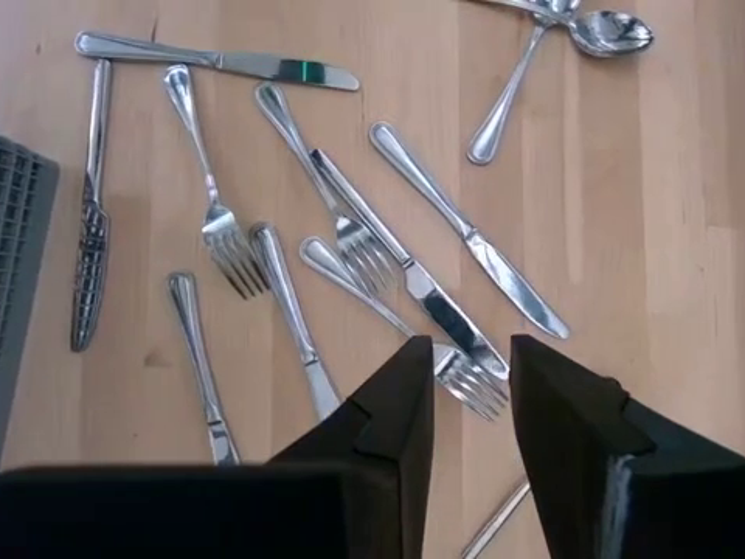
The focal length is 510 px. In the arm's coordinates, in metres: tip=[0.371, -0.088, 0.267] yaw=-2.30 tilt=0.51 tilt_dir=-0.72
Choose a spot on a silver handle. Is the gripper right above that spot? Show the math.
Silver handle: pixel (387, 142)
Where the gripper would land: (437, 358)
Offset right in the image ≈ -0.039 m
Offset up in the image ≈ 0.162 m
Image right, in the arm's axes = (cos(yaw), sin(yaw)) = (cos(-2.30), sin(-2.30)) = (-0.666, -0.746)
Image up, in the arm's axes = (-sin(yaw), cos(yaw)) = (0.746, -0.666)
Move = offset right * image right + offset up * image up = -0.039 * (-0.666, -0.746) + 0.162 * (0.746, -0.666) = (0.147, -0.079) m
New position = tip + move = (0.371, -0.088) + (0.147, -0.079) = (0.518, -0.167) m
Length of the move = sqrt(0.147^2 + (-0.079)^2) = 0.167 m
Lined up (within 0.02 m)? 0.167 >= 0.02, so no
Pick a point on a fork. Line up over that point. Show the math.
Fork: pixel (363, 256)
Where the gripper would land: (437, 358)
Offset right in the image ≈ -0.056 m
Offset up in the image ≈ 0.075 m
Image right, in the arm's axes = (cos(yaw), sin(yaw)) = (cos(-2.30), sin(-2.30)) = (-0.666, -0.746)
Image up, in the arm's axes = (-sin(yaw), cos(yaw)) = (0.746, -0.666)
Move = offset right * image right + offset up * image up = -0.056 * (-0.666, -0.746) + 0.075 * (0.746, -0.666) = (0.093, -0.008) m
New position = tip + move = (0.371, -0.088) + (0.093, -0.008) = (0.464, -0.096) m
Length of the move = sqrt(0.093^2 + (-0.008)^2) = 0.093 m
Lined up already (within 0.02 m)? 0.093 >= 0.02, so no
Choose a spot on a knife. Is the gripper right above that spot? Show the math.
Knife: pixel (98, 45)
Where the gripper would land: (437, 358)
Offset right in the image ≈ -0.264 m
Offset up in the image ≈ 0.237 m
Image right, in the arm's axes = (cos(yaw), sin(yaw)) = (cos(-2.30), sin(-2.30)) = (-0.666, -0.746)
Image up, in the arm's axes = (-sin(yaw), cos(yaw)) = (0.746, -0.666)
Move = offset right * image right + offset up * image up = -0.264 * (-0.666, -0.746) + 0.237 * (0.746, -0.666) = (0.353, 0.039) m
New position = tip + move = (0.371, -0.088) + (0.353, 0.039) = (0.724, -0.049) m
Length of the move = sqrt(0.353^2 + 0.039^2) = 0.355 m
Lined up (within 0.02 m)? 0.355 >= 0.02, so no
